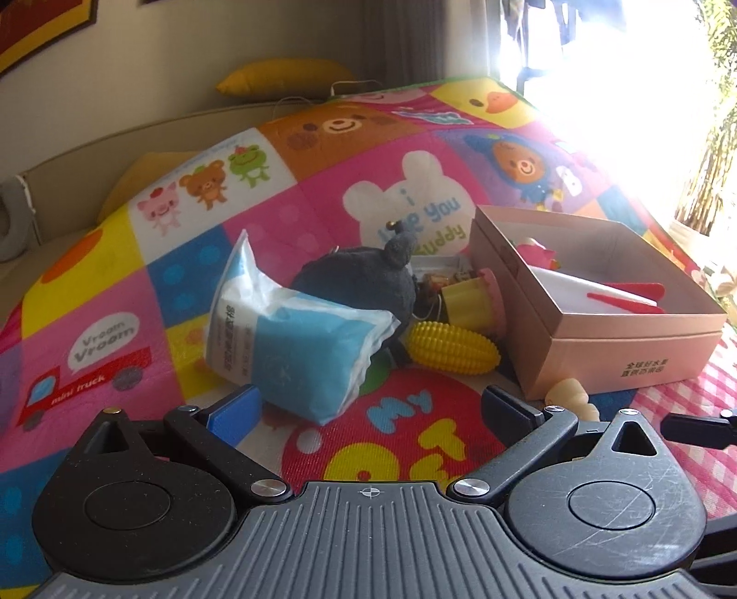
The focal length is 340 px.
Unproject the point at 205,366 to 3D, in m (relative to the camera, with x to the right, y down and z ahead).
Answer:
(-0.121, 0.046, 0.232)

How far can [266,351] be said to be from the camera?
0.174m

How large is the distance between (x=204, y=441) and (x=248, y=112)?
3.281ft

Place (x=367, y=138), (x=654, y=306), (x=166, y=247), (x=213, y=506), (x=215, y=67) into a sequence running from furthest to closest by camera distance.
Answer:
(x=215, y=67) > (x=367, y=138) > (x=166, y=247) > (x=654, y=306) > (x=213, y=506)

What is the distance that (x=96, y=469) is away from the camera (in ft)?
0.172

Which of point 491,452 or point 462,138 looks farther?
point 462,138

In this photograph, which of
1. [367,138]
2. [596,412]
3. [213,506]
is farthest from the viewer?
[367,138]

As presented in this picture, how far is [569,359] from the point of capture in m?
0.177

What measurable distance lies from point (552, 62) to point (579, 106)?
0.470 m

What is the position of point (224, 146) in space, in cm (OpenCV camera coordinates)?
(-18.5, -20.0, 37.8)

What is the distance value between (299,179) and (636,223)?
53.4 cm

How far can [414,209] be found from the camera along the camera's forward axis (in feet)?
1.227

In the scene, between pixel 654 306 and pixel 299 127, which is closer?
pixel 654 306

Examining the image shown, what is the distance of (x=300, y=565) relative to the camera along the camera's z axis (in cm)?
4.1

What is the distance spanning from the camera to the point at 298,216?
1.166 ft

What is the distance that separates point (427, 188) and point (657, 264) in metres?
0.275

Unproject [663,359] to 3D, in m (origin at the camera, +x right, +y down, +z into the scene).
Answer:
(0.210, 0.040, 0.177)

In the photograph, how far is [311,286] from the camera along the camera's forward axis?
8.61 inches

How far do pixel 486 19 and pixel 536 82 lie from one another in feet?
8.305

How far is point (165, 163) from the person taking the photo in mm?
674

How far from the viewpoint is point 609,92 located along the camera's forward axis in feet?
5.309

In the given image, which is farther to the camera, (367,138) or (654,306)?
(367,138)

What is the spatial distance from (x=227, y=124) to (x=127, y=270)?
0.723m
